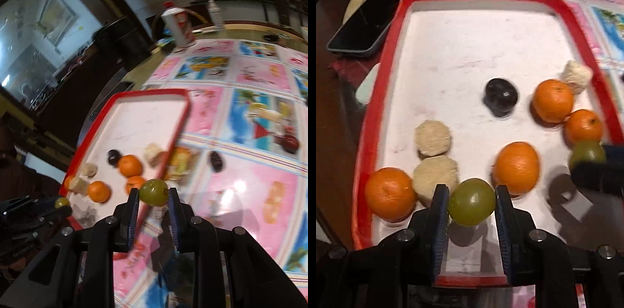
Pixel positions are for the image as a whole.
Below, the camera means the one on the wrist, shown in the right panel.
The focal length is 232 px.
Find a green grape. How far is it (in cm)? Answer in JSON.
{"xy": [471, 207], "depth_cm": 10.8}
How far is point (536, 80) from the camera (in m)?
0.216
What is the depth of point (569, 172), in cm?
17.6
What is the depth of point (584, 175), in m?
0.118
